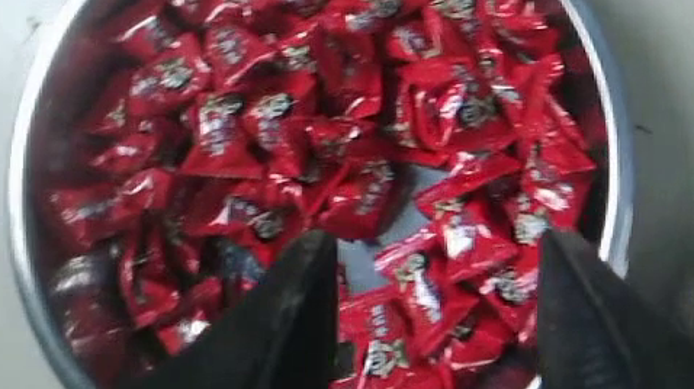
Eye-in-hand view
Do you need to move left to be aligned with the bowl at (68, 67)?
yep

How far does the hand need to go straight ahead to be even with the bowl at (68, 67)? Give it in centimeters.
~17.4 cm

